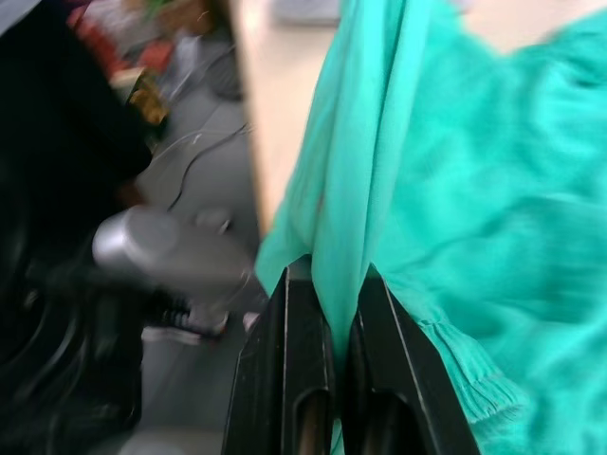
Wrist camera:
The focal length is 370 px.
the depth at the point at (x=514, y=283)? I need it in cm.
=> Roughly 15.9 cm.
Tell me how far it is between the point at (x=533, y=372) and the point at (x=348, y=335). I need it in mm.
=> Straight line: 103 mm.
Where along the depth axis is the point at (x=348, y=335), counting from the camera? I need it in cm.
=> 6.7 cm.
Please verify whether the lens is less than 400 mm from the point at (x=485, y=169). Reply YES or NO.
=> YES
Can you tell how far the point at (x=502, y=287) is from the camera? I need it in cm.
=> It's roughly 15.9 cm from the lens.
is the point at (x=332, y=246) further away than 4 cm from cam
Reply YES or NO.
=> YES
